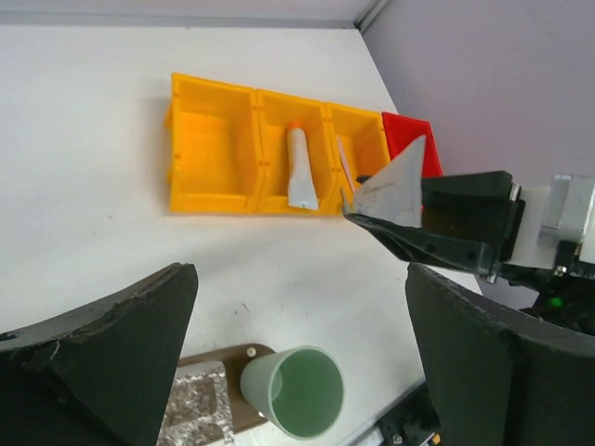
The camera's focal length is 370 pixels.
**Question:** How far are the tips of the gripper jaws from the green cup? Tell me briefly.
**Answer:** Distance from the fingertips to the green cup: 350 mm.

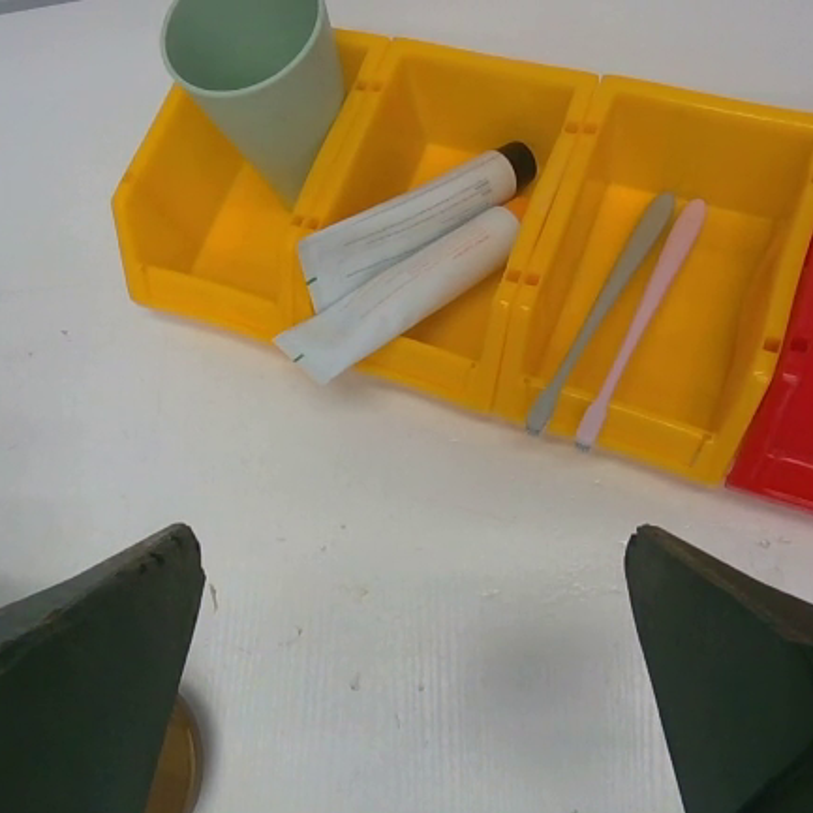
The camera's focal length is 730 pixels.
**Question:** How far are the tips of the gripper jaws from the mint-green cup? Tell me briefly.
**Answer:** Distance from the fingertips to the mint-green cup: 367 mm.

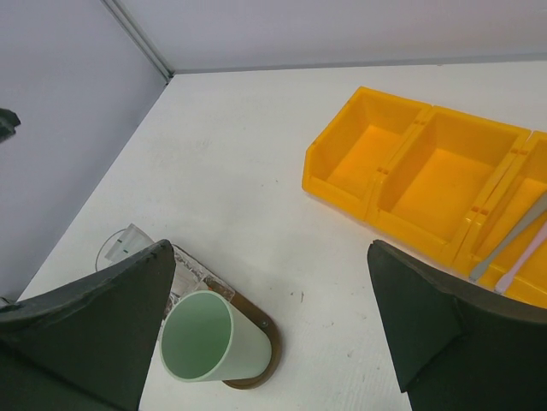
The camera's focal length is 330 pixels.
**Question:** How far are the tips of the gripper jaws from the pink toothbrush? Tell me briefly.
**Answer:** Distance from the fingertips to the pink toothbrush: 312 mm.

